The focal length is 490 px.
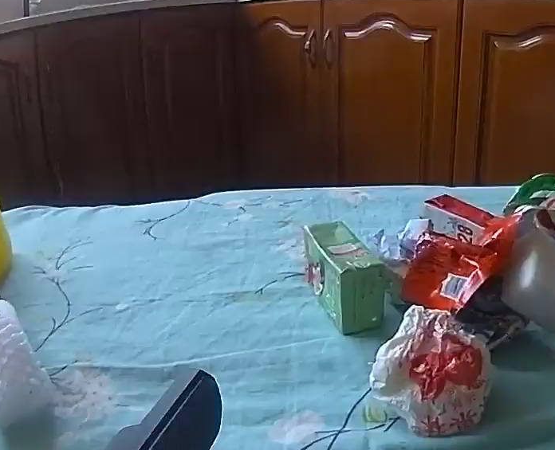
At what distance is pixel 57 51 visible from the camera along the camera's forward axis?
4.111 feet

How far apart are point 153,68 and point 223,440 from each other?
1.36 meters

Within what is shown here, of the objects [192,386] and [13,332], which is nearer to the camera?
[192,386]

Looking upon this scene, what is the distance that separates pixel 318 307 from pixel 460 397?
0.17 meters

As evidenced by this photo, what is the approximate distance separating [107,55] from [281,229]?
3.560ft

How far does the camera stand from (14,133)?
122.8 cm

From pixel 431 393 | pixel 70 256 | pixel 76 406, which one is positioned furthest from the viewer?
pixel 70 256

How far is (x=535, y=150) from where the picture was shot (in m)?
0.95

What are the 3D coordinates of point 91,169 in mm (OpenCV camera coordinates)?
(-555, -157, 1404)

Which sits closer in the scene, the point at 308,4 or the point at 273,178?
the point at 308,4

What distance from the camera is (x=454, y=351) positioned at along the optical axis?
24.2 centimetres

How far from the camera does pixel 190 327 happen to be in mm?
379

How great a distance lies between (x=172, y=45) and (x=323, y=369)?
1.36 metres

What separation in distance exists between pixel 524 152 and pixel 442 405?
2.908 ft

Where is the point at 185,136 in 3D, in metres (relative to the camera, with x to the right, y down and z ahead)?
(-0.300, -0.273, 1.570)

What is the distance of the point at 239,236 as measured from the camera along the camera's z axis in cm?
51.9

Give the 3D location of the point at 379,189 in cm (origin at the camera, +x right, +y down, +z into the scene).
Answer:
(12.2, -4.3, 60.1)

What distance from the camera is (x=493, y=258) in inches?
11.30

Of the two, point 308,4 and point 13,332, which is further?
point 308,4

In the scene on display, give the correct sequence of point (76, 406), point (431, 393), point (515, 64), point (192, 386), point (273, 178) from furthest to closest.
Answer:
point (273, 178) → point (515, 64) → point (76, 406) → point (431, 393) → point (192, 386)

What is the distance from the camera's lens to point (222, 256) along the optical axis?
18.99 inches

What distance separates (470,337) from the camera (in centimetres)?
25.1

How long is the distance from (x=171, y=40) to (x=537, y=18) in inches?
41.35
